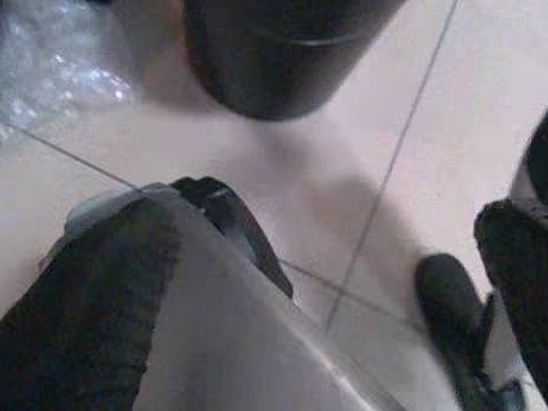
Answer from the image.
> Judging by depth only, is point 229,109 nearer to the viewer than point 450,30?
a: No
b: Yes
b: Yes
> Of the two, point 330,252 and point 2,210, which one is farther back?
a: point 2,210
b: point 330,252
b: point 330,252
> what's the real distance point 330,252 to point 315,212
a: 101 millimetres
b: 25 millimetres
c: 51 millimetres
c: 51 millimetres
